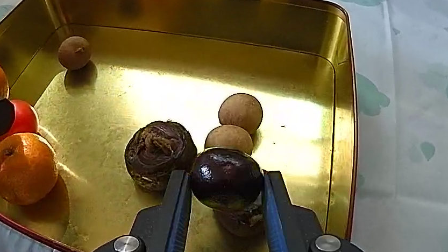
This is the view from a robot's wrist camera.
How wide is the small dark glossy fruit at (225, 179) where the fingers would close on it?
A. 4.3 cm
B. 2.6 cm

B

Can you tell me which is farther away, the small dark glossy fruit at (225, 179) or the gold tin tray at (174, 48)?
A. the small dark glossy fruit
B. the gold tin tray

B

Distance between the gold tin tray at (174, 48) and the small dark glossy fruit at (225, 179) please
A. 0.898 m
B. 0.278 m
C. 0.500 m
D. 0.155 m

D

